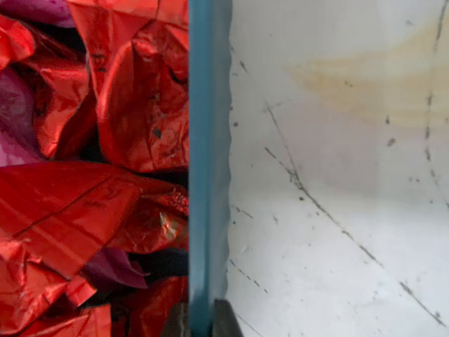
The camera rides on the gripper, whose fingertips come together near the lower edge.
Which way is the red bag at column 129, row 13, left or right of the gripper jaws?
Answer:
Going by the photo, left.
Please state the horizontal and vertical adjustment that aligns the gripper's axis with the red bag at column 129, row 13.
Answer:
It's 2.4 cm left and 7.8 cm up.
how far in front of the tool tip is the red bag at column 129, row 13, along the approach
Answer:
Approx. 5.0 cm.
